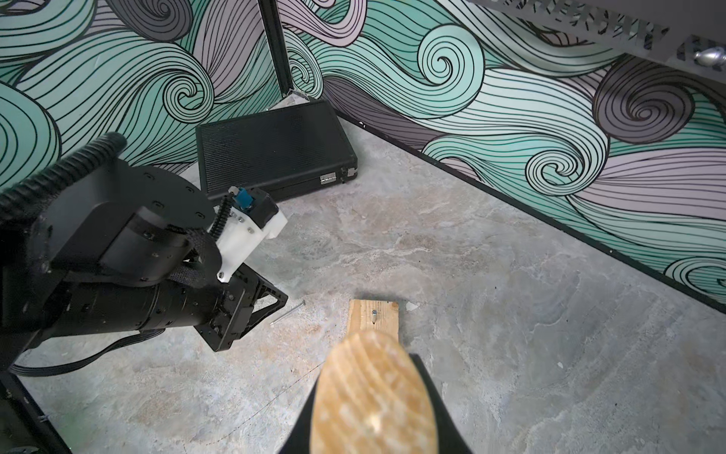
<question>Which one is more in the foreground, the point at column 242, row 432 or the point at column 234, row 74? Answer in a sentence.</question>
<answer>The nearer one is the point at column 242, row 432.</answer>
<question>Kindly provide the distance between the point at column 586, row 392 and the point at column 402, row 293. Tell me briefly.</question>
<answer>Estimated: 0.316m.</answer>
<question>How far from the camera would you say the point at column 402, row 293 is? Tell me briefly.</question>
<answer>Approximately 0.457m.</answer>
<question>Give the 3D distance separating the point at column 602, row 296 and the point at column 273, row 387. Tell me briefly.</question>
<answer>About 0.601m, straight-line.</answer>
<question>Tell me how far into the scene the point at column 273, row 387 sits, measured from the camera. Tell me briefly.</question>
<answer>Close to 0.370m.</answer>
<question>Which is more close to camera, the point at column 586, row 392 or the point at column 602, row 296? Answer in a sentence.</question>
<answer>The point at column 586, row 392 sits closer.</answer>
